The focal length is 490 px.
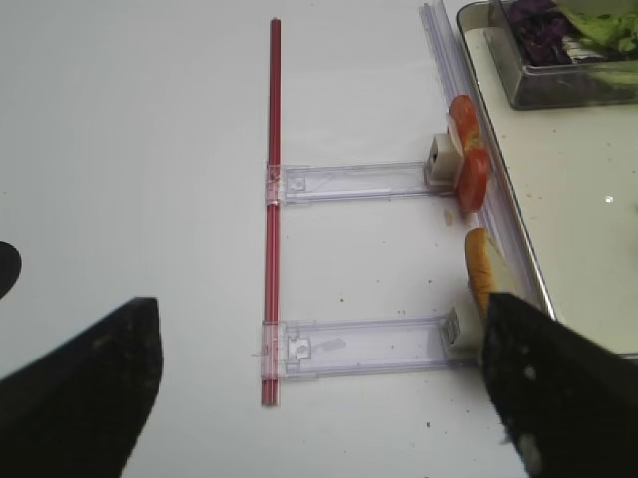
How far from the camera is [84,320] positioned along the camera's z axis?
1.153 ft

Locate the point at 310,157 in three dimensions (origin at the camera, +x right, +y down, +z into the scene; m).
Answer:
(-0.009, -0.051, 0.426)

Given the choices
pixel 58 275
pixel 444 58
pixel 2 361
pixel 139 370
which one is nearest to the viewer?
pixel 139 370

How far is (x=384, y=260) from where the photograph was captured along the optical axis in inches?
14.51

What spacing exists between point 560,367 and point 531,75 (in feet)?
1.274

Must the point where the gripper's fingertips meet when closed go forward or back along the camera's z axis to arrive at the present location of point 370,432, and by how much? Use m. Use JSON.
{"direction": "forward", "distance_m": 0.183}

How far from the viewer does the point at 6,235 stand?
39.3 centimetres

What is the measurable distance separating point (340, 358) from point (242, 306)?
80 mm

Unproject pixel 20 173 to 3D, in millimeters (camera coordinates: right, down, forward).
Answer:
(-260, -37, 427)

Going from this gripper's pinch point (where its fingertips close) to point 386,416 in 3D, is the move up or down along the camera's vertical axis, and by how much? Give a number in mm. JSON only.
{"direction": "down", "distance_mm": 98}

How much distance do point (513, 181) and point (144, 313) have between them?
1.175ft

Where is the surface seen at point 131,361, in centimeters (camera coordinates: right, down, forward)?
(-3.9, 3.0, 10.3)

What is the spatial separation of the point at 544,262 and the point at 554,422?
30.0 centimetres

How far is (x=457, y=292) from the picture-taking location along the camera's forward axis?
0.352 metres

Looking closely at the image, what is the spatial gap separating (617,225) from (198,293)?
321mm

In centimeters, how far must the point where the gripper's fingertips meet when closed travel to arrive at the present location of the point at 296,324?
22.8

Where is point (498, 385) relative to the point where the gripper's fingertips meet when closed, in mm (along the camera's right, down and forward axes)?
(39, 10, -10)

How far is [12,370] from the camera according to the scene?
333 mm

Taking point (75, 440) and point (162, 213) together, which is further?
point (162, 213)

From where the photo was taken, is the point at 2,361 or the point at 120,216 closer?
the point at 2,361

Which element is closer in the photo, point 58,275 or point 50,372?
point 50,372

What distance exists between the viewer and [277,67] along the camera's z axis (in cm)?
49.0

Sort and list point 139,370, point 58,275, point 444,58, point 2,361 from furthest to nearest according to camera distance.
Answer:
point 444,58
point 58,275
point 2,361
point 139,370

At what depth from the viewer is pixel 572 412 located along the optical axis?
83 mm

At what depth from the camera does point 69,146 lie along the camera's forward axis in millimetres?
442

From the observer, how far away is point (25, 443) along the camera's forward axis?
67mm

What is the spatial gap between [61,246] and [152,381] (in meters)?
0.317
